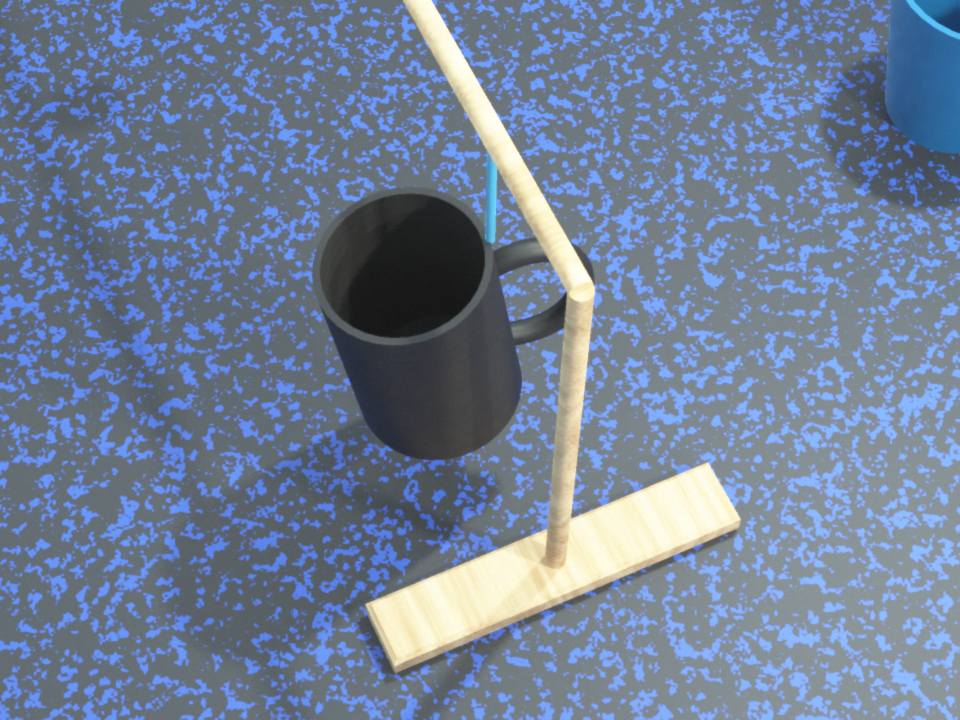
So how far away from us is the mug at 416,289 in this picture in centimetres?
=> 87.6cm.
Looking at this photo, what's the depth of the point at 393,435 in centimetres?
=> 85.9cm.
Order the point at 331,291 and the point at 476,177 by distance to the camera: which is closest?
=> The point at 331,291.
